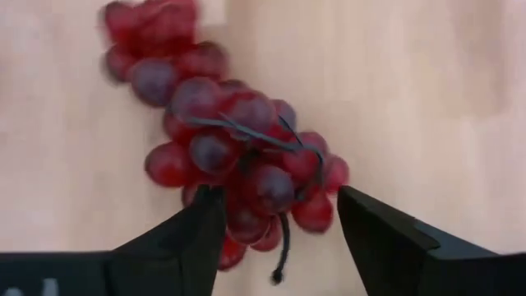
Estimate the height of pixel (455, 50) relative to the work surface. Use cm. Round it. 0cm.
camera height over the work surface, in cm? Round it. 13cm.
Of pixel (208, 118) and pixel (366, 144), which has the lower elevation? Pixel (366, 144).
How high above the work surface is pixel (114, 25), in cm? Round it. 3cm.
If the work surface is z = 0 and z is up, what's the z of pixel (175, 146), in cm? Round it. 3cm.
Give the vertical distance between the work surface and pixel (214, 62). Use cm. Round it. 2cm.
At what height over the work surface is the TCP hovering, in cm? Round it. 2cm.
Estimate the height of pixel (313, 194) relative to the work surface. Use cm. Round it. 3cm.
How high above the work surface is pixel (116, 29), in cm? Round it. 3cm.
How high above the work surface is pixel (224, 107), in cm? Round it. 4cm.
